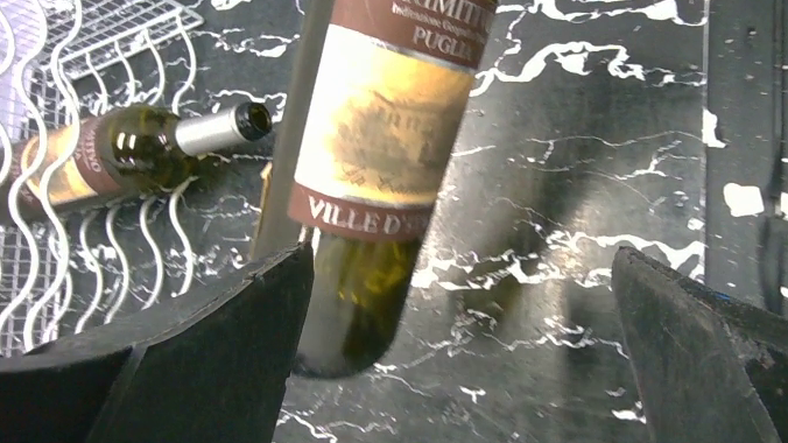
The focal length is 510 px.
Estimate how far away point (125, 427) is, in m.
0.068
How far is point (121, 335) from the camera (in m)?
0.081
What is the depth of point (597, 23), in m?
0.329
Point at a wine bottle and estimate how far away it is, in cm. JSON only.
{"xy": [139, 146], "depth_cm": 38.5}
